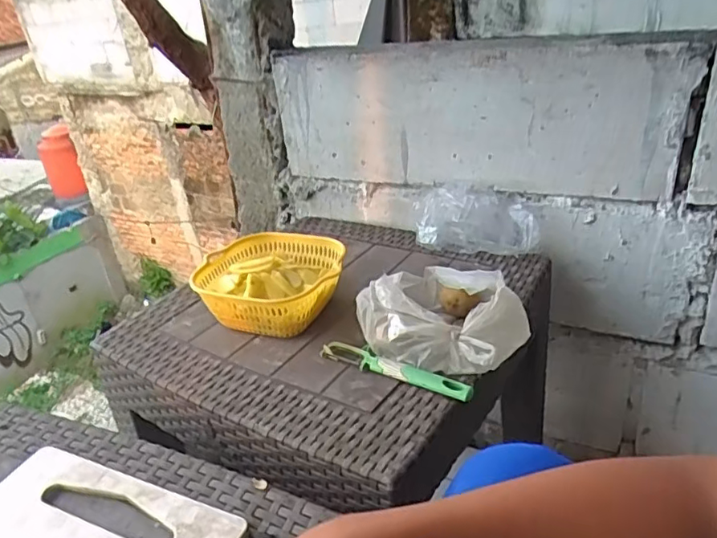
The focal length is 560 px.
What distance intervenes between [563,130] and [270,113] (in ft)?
1.628

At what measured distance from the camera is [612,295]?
2.792ft

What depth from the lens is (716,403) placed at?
85.5cm

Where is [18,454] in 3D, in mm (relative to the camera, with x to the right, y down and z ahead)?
(-332, 182, 550)

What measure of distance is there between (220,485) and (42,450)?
0.191m

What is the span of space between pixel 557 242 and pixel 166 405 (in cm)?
59.0

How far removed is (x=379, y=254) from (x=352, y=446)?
15.42 inches

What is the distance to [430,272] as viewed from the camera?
0.671 metres

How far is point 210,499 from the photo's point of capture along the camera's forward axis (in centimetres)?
47.8

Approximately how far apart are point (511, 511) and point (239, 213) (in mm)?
908

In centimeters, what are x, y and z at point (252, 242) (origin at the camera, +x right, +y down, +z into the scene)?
(-14.7, -3.6, 77.9)

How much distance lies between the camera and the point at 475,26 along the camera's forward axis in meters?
2.139

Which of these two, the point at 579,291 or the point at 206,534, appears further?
the point at 579,291

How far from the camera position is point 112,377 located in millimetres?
701

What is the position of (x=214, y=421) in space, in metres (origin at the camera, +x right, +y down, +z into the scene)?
(-0.149, 0.158, 0.584)

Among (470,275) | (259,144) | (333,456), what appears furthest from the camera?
(259,144)

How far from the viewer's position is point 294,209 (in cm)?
104.9

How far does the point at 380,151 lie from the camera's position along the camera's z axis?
92.2cm

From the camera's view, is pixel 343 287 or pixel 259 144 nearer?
pixel 343 287

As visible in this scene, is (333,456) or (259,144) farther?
(259,144)

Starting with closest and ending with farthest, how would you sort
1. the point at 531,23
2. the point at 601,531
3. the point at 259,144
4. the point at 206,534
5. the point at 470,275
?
the point at 601,531
the point at 206,534
the point at 470,275
the point at 259,144
the point at 531,23

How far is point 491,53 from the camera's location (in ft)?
2.634

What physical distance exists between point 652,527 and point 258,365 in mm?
430
